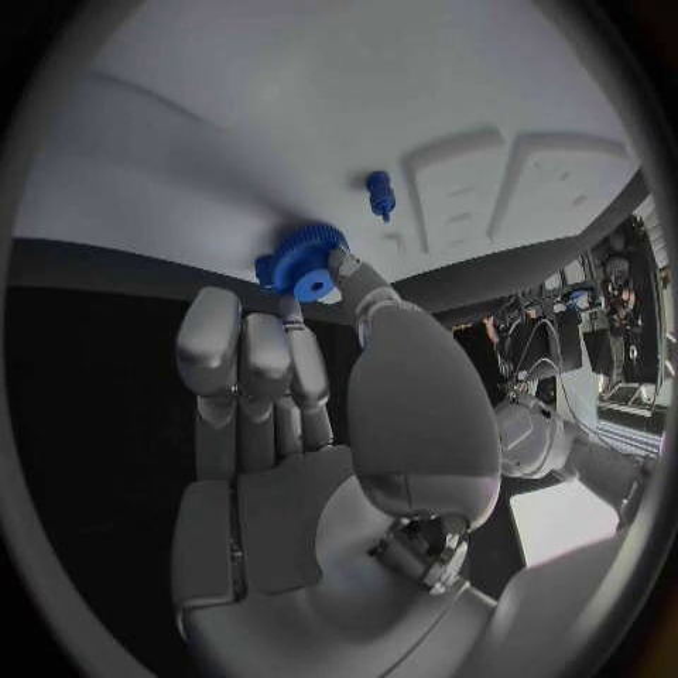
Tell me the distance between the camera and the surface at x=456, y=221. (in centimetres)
11.6cm.

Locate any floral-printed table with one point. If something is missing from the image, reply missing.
missing

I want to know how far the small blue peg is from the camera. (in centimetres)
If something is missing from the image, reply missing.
8.4cm.

